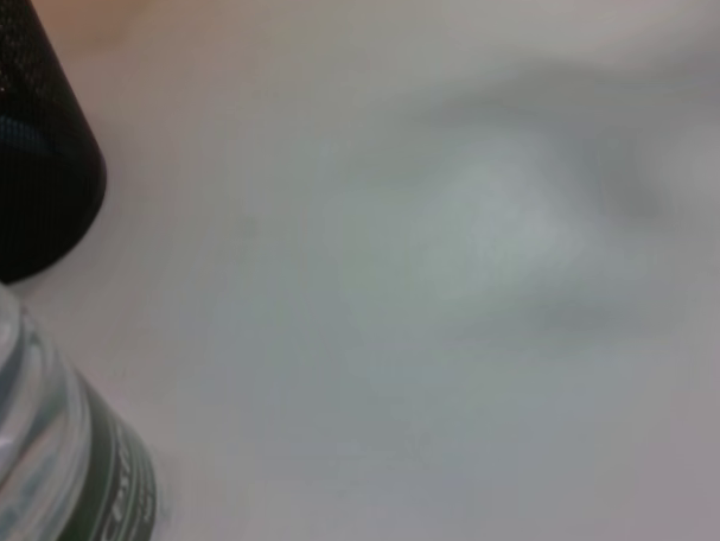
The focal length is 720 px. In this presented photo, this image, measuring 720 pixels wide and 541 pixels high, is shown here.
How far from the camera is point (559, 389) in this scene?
227 mm

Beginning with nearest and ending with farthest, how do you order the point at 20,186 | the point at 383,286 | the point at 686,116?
the point at 20,186 < the point at 383,286 < the point at 686,116

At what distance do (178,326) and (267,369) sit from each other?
0.033 meters

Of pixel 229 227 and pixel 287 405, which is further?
pixel 229 227

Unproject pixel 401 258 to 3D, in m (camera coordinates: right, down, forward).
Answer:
(0.014, -0.004, 0.249)

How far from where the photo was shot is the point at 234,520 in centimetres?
20.6

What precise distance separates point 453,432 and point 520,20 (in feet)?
0.594

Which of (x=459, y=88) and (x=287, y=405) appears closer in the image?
(x=287, y=405)

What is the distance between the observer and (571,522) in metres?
0.207

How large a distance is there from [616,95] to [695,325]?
10.0 centimetres

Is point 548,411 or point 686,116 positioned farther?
point 686,116

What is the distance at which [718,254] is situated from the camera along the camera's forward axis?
0.252 meters

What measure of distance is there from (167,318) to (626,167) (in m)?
0.173

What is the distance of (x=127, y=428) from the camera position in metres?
0.173

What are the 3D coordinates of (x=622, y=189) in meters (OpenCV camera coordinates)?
(0.095, -0.030, 0.265)

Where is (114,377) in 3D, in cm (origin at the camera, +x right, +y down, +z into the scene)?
(-7.7, 3.4, 22.6)

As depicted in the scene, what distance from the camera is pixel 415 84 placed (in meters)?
0.288

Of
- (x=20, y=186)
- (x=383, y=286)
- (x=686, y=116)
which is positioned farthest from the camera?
(x=686, y=116)

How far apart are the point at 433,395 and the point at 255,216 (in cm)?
8.9

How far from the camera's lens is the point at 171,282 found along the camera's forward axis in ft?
0.798

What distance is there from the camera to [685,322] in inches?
9.41

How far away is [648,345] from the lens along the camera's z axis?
235mm

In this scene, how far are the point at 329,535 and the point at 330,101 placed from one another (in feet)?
0.530
